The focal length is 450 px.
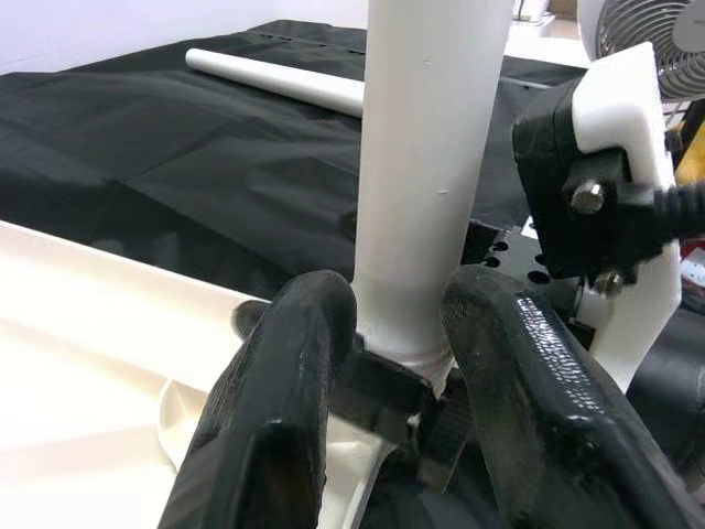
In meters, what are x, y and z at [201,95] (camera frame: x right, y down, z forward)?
(-0.164, -0.173, 0.460)

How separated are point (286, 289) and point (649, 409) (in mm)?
103

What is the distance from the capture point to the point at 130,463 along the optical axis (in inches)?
6.48

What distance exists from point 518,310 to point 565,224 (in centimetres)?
4.1

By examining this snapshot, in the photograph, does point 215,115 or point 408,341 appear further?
point 215,115

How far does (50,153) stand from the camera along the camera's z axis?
34.5 centimetres

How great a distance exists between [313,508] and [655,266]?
8.7cm

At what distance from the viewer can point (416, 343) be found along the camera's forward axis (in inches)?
5.07

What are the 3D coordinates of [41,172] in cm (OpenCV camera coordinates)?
(-23.5, -6.7, 32.8)

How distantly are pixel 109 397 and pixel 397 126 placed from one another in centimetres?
16.3

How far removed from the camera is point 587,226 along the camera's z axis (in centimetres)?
9.9

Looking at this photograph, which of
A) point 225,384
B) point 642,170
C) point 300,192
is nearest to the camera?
point 225,384

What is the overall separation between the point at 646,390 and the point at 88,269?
23.5cm

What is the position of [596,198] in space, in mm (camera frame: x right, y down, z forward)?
(48, -13, 91)

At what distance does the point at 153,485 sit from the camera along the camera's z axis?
157 millimetres

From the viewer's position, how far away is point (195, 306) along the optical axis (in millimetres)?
201

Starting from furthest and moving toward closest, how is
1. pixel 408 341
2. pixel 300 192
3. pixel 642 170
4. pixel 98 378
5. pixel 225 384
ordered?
pixel 300 192 → pixel 98 378 → pixel 408 341 → pixel 642 170 → pixel 225 384

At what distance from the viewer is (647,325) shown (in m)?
0.11

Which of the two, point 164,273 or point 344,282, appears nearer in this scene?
point 344,282

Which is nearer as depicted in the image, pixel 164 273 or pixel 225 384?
pixel 225 384

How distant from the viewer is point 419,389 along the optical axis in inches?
4.69

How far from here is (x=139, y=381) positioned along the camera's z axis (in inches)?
7.40
